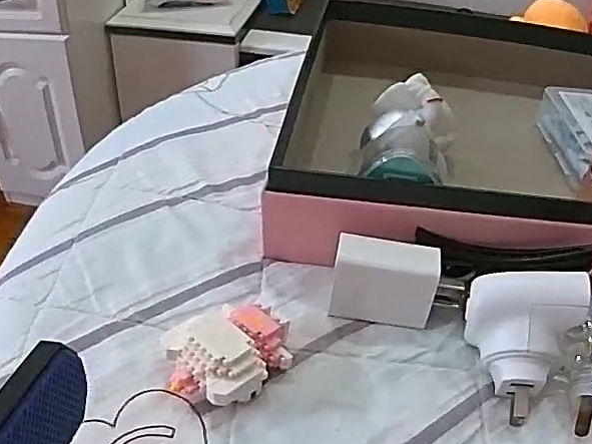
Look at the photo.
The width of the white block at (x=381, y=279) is 1.9 inches.
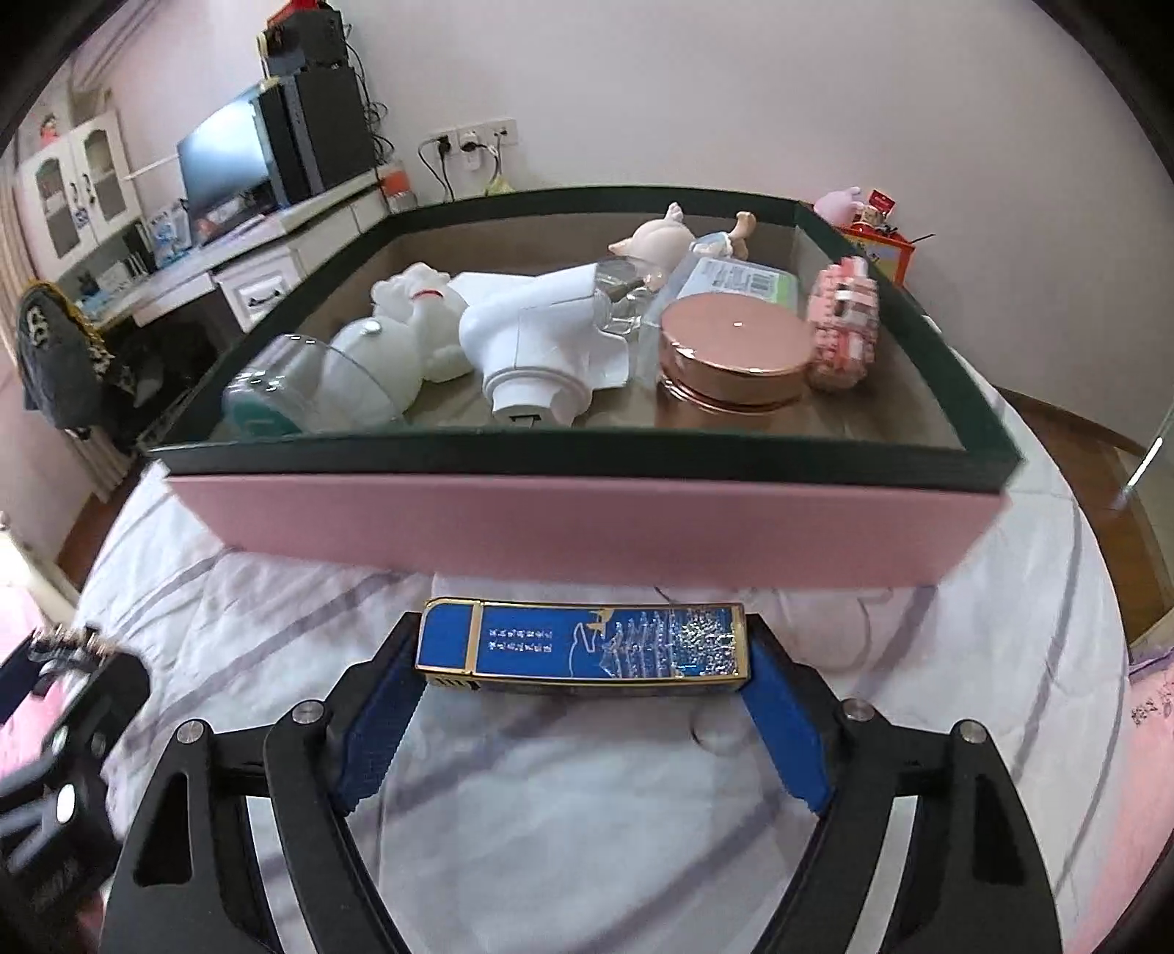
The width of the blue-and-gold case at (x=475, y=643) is 0.8 inches.
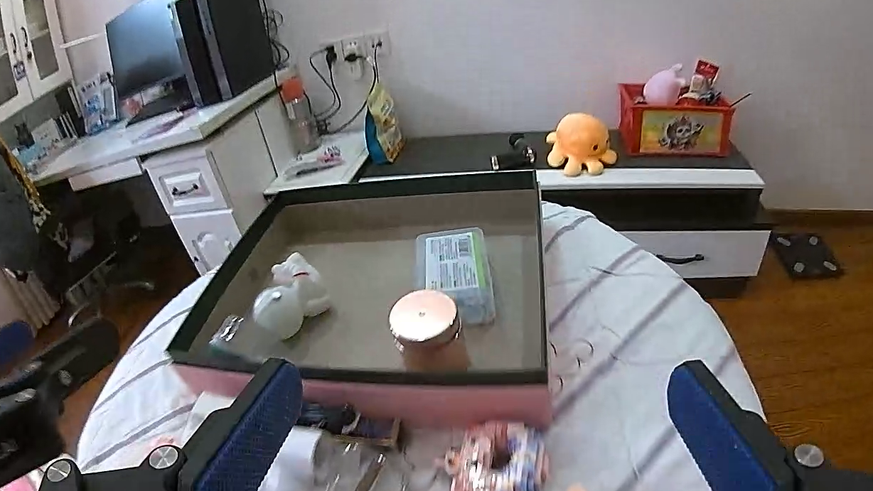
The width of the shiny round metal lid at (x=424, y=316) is 1.7 inches.
